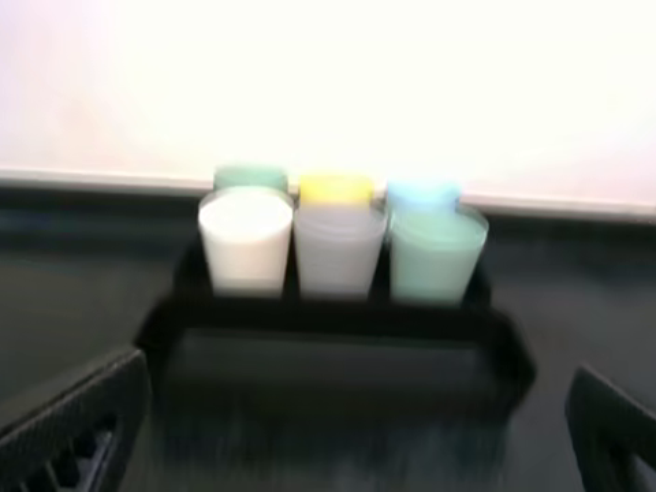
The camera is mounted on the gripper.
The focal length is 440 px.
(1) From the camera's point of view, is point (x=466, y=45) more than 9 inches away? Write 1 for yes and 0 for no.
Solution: 1
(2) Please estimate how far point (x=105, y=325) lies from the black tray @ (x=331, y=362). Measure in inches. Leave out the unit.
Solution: 7.3
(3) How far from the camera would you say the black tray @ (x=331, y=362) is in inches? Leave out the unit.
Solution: 13.2
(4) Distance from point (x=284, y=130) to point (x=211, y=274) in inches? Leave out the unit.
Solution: 7.4
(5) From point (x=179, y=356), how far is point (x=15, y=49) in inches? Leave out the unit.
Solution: 14.1
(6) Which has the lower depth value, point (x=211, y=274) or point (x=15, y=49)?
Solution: point (x=211, y=274)
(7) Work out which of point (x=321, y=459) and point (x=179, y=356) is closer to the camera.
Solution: point (x=321, y=459)
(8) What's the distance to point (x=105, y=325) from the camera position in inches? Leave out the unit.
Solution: 14.2
